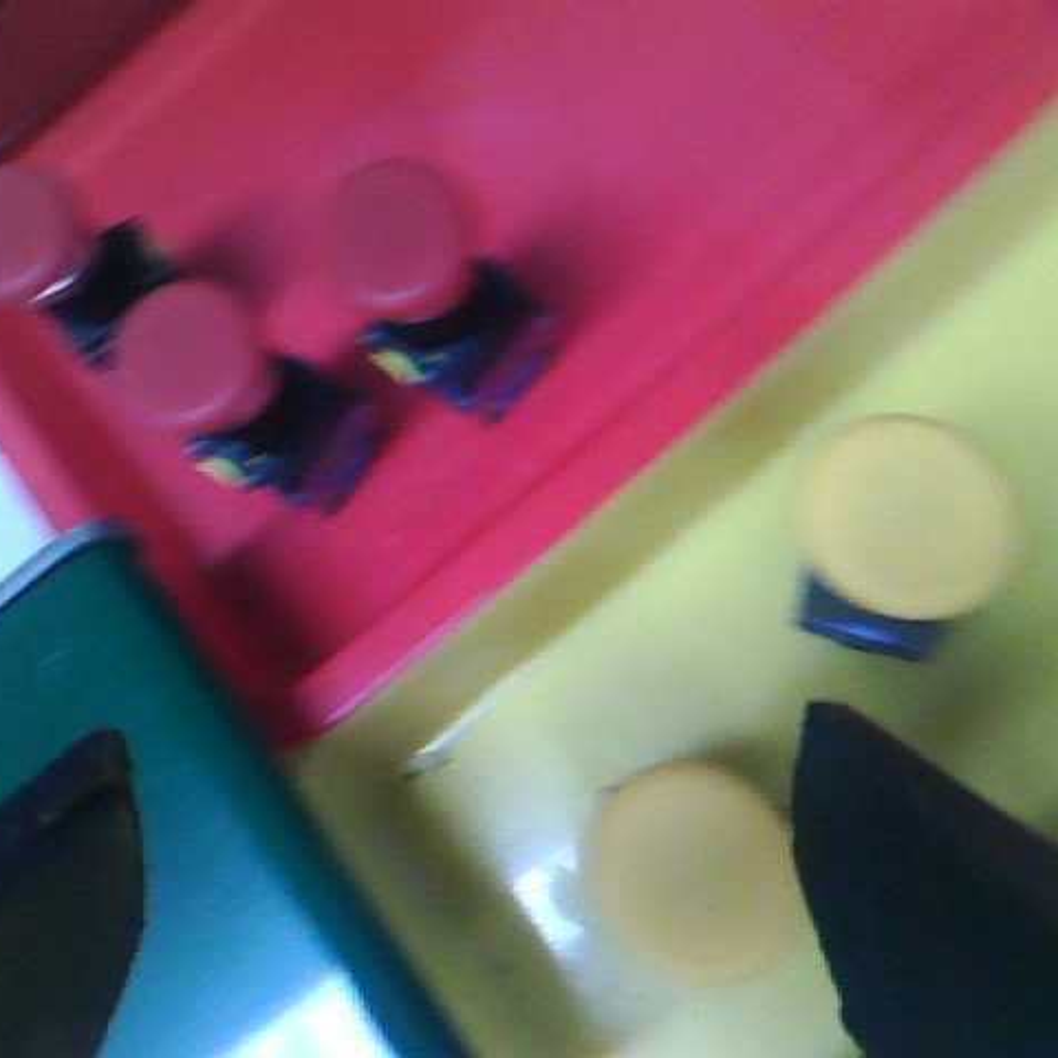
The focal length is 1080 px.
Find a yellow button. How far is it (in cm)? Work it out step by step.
Position in the image: (909, 527)
Opposite edges: (908, 415), (908, 618)
Size in pixels = 618 - 415 = 203 px
Physical size: about 3.8 cm
Depth = focal length * physical size / size in pixels = 1080 * 3.8 / 203 = 20.2 cm
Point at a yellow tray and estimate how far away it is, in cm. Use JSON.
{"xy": [644, 649], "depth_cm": 26.9}
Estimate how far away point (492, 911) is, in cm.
26.0
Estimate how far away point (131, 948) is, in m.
0.110
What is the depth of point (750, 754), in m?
0.259
